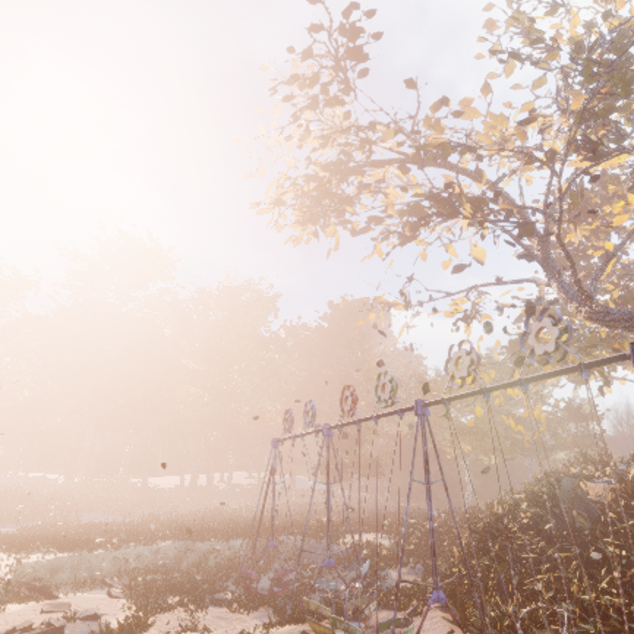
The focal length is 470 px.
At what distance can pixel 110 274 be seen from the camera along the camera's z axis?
77521 mm

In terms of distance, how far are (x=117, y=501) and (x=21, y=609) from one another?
42.9 metres

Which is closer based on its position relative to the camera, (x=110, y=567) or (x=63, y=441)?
(x=110, y=567)

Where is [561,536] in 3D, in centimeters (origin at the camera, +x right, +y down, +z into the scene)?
(788, 699, 1498)

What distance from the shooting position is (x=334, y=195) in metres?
25.9

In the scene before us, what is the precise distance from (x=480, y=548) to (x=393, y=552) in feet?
28.8

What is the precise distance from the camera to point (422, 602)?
56.9 feet

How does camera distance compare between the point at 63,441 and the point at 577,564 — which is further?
the point at 63,441

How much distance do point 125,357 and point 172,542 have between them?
44.7 meters

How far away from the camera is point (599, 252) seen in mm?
28183

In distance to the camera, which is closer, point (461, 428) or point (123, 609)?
point (123, 609)

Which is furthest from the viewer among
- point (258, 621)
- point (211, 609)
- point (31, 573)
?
point (31, 573)

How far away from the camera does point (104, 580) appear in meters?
21.8

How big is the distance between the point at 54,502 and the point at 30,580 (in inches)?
1373

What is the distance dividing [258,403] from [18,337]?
114 feet

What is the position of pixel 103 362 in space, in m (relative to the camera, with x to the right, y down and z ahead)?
(-28.95, 5.97, 65.33)

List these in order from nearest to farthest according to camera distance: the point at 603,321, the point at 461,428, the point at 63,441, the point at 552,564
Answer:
the point at 552,564, the point at 603,321, the point at 461,428, the point at 63,441

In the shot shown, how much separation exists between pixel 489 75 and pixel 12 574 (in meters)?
28.6

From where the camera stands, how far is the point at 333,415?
2590 inches

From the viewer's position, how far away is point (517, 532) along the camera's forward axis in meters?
16.7

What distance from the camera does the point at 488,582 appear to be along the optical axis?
16.3 m

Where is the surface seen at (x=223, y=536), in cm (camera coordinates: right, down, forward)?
(-538, 1274, 2808)

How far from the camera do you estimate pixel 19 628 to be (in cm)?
1513
